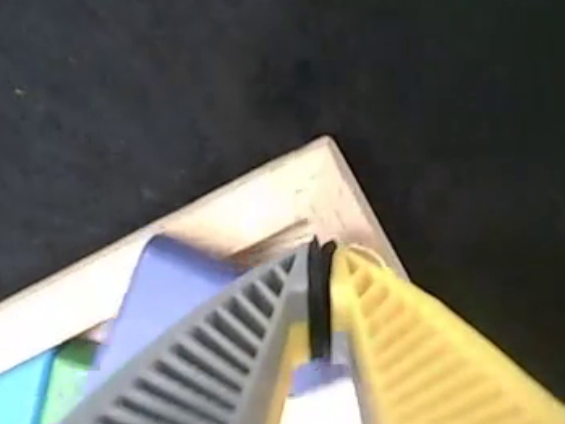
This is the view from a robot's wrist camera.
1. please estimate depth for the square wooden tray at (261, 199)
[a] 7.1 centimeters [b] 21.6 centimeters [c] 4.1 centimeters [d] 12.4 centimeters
[d] 12.4 centimeters
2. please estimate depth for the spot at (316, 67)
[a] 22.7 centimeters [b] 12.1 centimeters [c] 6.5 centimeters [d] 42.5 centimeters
[b] 12.1 centimeters
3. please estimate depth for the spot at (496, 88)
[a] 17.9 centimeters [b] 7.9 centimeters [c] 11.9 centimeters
[c] 11.9 centimeters
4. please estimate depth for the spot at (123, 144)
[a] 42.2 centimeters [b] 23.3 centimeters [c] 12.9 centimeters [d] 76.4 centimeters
[c] 12.9 centimeters
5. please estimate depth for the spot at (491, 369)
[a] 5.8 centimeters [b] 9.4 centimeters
[b] 9.4 centimeters
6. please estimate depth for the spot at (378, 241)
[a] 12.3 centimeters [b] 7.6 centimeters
[a] 12.3 centimeters
